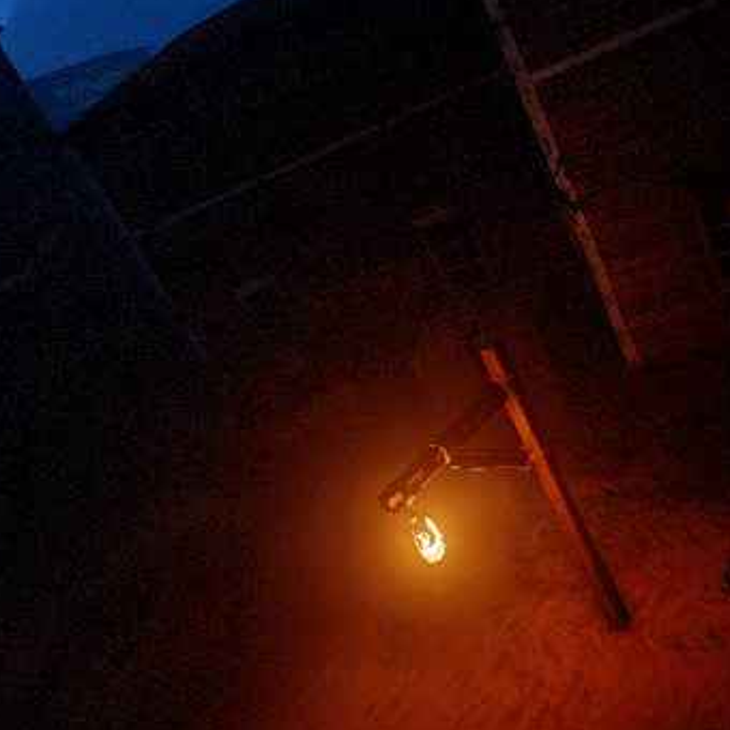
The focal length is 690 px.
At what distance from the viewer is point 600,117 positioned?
282 inches

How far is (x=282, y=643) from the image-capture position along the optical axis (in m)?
9.51

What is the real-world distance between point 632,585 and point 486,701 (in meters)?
1.91

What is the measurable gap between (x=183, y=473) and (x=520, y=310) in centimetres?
911

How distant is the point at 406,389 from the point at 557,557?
5.95 metres

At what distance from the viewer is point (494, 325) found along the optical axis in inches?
403

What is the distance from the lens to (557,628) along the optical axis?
7.39 metres

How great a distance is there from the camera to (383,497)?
5252mm

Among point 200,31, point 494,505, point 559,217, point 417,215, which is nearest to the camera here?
point 494,505

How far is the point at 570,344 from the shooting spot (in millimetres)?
11288

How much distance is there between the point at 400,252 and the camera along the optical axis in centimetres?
1206

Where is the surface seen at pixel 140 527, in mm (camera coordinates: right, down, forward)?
(-4338, 3123, 14713)

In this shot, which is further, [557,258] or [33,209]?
[33,209]

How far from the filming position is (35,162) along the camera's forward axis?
1948 centimetres

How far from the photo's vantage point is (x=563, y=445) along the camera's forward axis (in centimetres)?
940

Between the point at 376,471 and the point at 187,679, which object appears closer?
the point at 187,679

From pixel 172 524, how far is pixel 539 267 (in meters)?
8.51

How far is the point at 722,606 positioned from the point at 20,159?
765 inches

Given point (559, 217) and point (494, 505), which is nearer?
point (494, 505)

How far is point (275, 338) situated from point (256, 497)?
353 centimetres

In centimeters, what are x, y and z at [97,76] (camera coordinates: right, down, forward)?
(-1863, -2056, 4920)

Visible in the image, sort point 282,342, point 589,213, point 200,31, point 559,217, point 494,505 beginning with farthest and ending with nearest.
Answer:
point 282,342 → point 200,31 → point 559,217 → point 494,505 → point 589,213

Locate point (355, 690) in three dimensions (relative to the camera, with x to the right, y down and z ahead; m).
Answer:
(-0.05, 3.57, 8.15)
